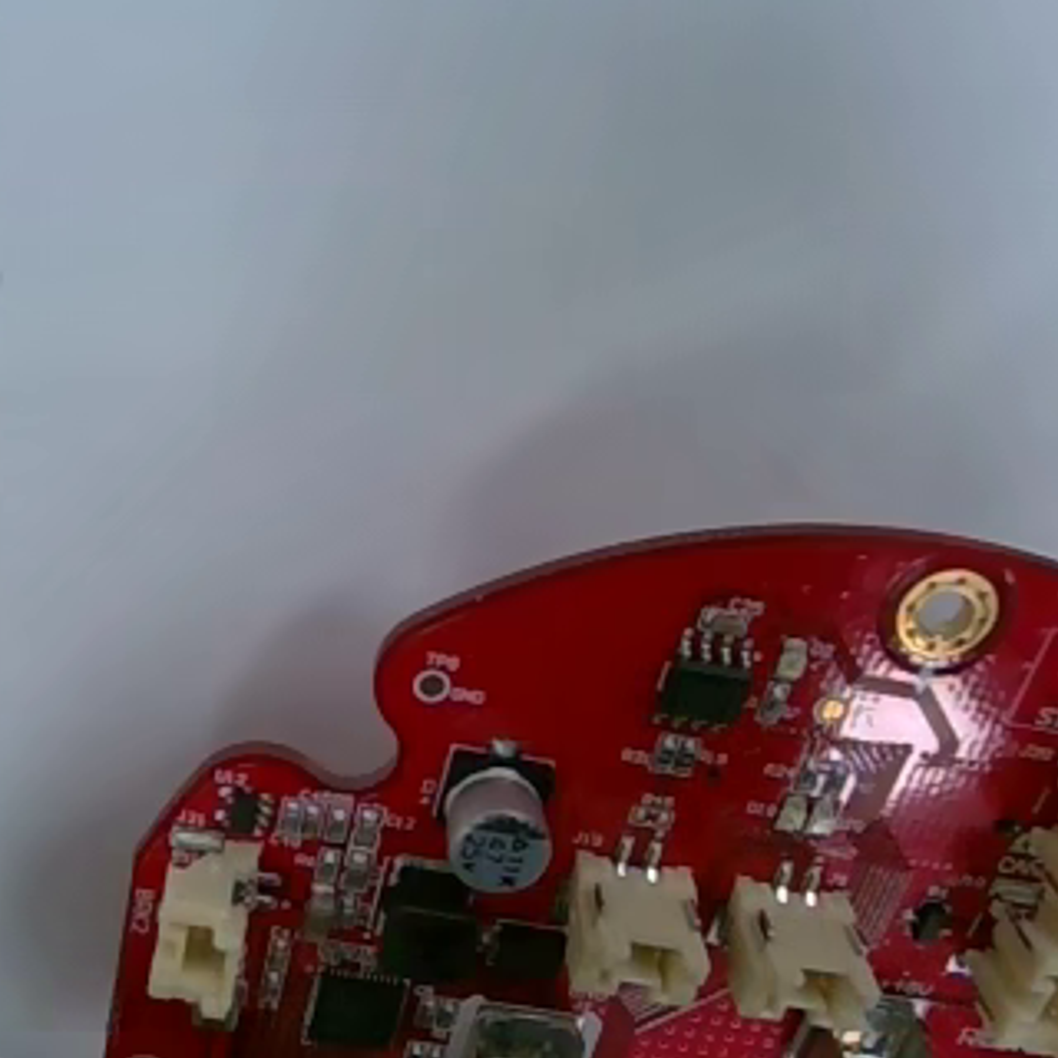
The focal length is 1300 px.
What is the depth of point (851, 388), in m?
0.111
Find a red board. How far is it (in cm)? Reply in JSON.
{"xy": [947, 788], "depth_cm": 9.5}
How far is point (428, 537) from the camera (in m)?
0.108
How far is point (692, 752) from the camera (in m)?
0.094
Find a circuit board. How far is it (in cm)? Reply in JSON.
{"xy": [900, 758], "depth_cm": 9.4}
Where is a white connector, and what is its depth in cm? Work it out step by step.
Position in the image: (203, 920)
Opposite edges: (190, 1002), (213, 855)
Apparent span = sqrt((213 - 190)^2 + (1002 - 855)^2) = 149 px
Physical span ≈ 1.1 cm
Distance from the camera = focal length * physical span / apparent span = 1300 * 1.1 / 149 = 9.6 cm
